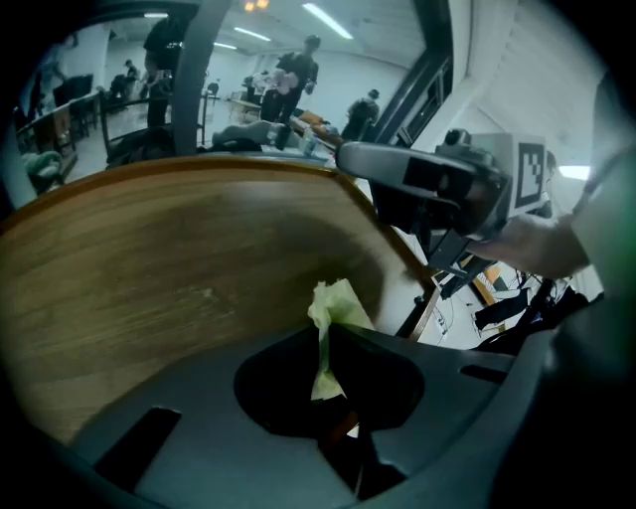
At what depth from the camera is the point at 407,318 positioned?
15.9cm

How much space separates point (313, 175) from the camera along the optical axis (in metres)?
0.257

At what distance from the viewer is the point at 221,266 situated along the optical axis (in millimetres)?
107

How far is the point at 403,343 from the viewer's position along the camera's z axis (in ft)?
0.207

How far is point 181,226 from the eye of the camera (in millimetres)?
105

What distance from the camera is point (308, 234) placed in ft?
0.553

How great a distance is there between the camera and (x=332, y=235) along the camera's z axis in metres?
0.185

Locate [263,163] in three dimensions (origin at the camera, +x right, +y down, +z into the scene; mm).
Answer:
(-85, -134, 195)

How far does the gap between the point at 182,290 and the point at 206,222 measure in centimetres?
6.7

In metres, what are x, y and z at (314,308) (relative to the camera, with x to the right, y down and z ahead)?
(-0.005, 0.040, 0.106)

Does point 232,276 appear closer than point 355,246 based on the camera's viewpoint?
Yes

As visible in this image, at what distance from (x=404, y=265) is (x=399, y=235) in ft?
0.172

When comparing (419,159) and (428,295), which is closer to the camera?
(419,159)

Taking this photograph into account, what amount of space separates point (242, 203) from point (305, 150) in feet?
4.332

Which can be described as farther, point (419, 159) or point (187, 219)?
point (187, 219)

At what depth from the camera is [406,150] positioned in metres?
0.082

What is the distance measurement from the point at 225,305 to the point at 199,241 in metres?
0.061

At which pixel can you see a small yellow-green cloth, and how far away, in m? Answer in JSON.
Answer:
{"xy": [333, 309], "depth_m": 0.108}
